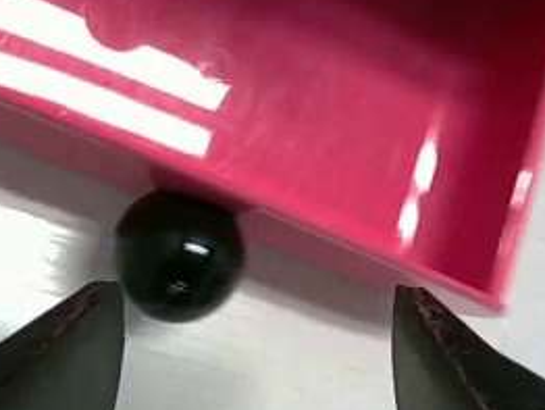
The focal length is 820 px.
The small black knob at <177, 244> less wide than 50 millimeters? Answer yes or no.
Yes.

